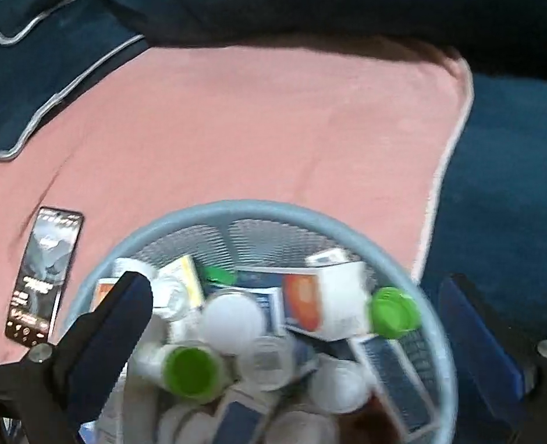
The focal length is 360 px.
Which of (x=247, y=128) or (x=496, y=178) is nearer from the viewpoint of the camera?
(x=496, y=178)

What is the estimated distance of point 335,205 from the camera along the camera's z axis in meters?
0.317

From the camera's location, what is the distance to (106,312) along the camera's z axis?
9.0 cm

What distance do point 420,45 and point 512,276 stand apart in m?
0.338

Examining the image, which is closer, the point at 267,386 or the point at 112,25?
the point at 267,386

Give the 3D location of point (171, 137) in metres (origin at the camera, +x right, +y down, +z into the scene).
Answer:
(-0.115, -0.092, 0.384)

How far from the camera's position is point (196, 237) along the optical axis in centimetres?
25.3

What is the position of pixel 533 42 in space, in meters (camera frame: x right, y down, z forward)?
(0.326, -0.216, 0.319)

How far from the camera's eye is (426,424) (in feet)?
0.497

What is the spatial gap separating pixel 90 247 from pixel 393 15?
0.423 m

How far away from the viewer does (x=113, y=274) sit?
23.1 cm

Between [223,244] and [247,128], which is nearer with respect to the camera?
[223,244]

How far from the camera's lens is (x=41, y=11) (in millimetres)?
413

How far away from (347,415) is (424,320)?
0.072 metres

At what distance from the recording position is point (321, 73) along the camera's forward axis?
1.389 ft

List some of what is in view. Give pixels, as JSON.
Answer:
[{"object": "basket", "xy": [443, 347]}]

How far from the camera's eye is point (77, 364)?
7.2 centimetres

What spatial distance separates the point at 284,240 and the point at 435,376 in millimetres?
132
